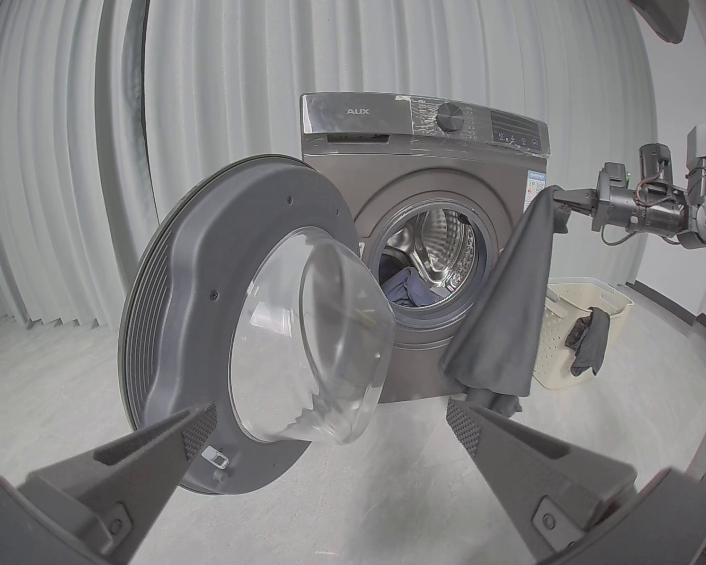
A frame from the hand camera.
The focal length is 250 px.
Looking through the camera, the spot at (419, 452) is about 23.1 inches away.
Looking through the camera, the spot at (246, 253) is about 7.6 inches away.
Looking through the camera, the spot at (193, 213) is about 6.1 inches away.
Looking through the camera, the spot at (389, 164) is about 18.0 inches away.
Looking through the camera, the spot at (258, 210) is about 7.7 inches away.
